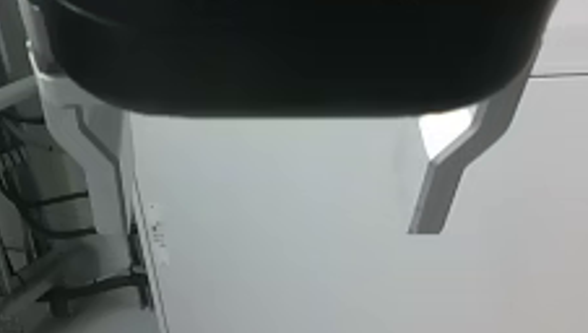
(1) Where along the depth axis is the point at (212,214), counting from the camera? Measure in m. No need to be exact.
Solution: 1.66 m
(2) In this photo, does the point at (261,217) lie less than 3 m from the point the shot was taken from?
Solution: Yes
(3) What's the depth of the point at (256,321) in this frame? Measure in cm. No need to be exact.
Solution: 172 cm
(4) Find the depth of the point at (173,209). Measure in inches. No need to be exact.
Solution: 67 in
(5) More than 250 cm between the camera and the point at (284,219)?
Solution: No
